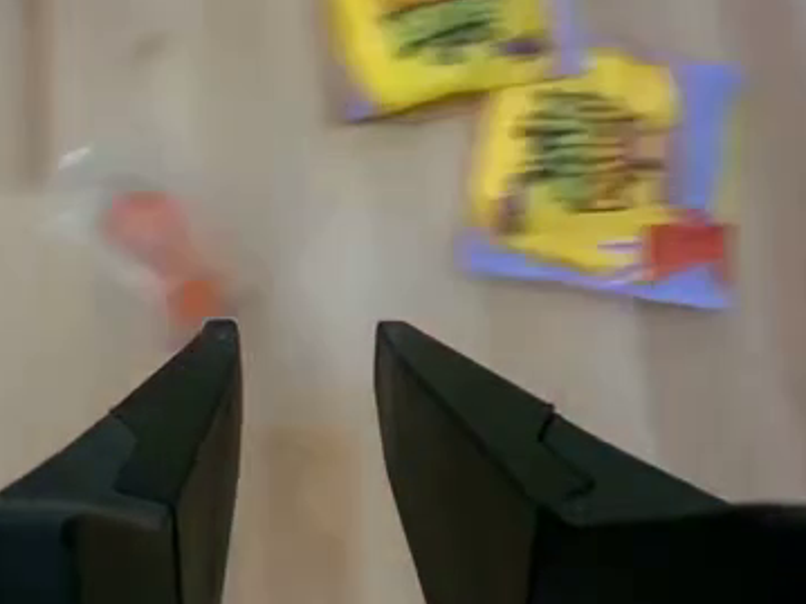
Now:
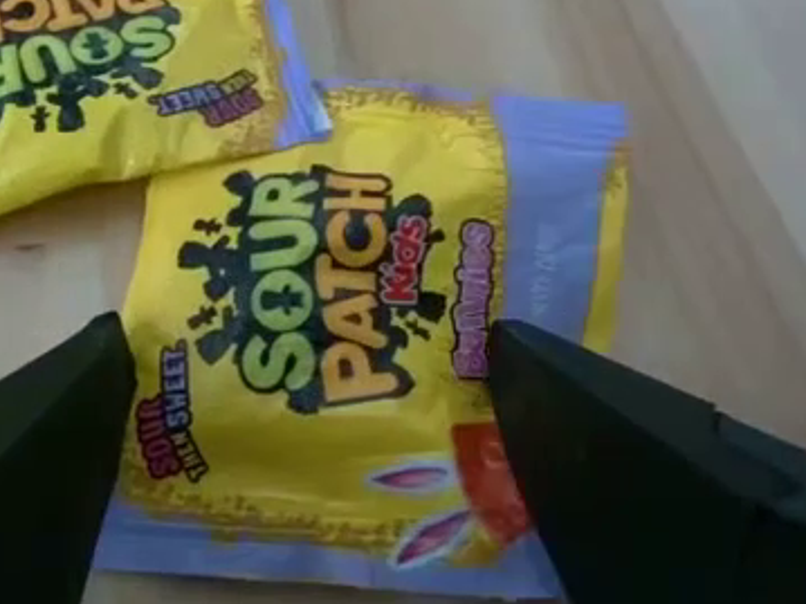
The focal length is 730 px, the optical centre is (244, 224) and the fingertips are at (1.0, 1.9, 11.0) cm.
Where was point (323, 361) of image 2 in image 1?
[588, 190]
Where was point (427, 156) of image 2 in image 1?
[643, 88]
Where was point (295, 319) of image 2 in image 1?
[572, 169]
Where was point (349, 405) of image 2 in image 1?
[598, 211]
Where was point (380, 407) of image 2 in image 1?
[613, 213]
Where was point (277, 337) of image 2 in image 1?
[562, 177]
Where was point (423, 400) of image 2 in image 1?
[636, 211]
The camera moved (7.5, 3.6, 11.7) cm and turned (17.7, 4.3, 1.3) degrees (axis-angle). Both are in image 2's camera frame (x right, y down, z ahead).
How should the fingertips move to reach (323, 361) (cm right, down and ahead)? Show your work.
In image 1: (588, 190)
Lens distortion: small
With the camera's turn undone = (588, 190) rotated by (-17.7, -4.3, -1.3) degrees = (534, 410)
Shift in x = 534 - 323 = 211 px
Pixels from centre = 534 - 244 = 290 px
Depth = (focal length * move right - pixels from centre * move ahead) / shift = (730 * 7.5 - 290 * 11.7) / 211 = (5475 - 3393) / 211 = 2082 / 211 = 9.9 cm
Right of the camera = (x - centre x) * depth / focal length = (323 - 244) * 9.9 / 730 = 1.1 cm
Down from the camera = (y - centre y) * depth / focal length = (361 - 224) * 9.9 / 730 = 1.9 cm
Offset = (right, down, depth) - fingertips = (1.1, 1.9, 9.9) - (1.0, 1.9, 11.0) = (0.1, 0.0, -1.1) cm
Is that point where the fingertips would close? yes
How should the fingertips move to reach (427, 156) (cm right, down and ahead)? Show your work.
In image 1: (643, 88)
Lens distortion: small
With the camera's turn undone = (643, 88) rotated by (-17.7, -4.3, -1.3) degrees = (570, 308)
Shift in y = 308 - 156 = 152 px
Pixels from centre = 308 - 224 = 84 px
Depth = (focal length * move down - pixels from centre * move ahead) / shift = (730 * 3.6 - 84 * 11.7) / 152 = (2628 - 982.8) / 152 = 1645.2 / 152 = 10.8 cm
Right of the camera = (x - centre x) * depth / focal length = (427 - 244) * 10.8 / 730 = 2.7 cm
Down from the camera = (y - centre y) * depth / focal length = (156 - 224) * 10.8 / 730 = -1.0 cm
Offset = (right, down, depth) - fingertips = (2.7, -1.0, 10.8) - (1.0, 1.9, 11.0) = (1.7, -2.9, -0.2) cm
Is that point where the fingertips would close? no
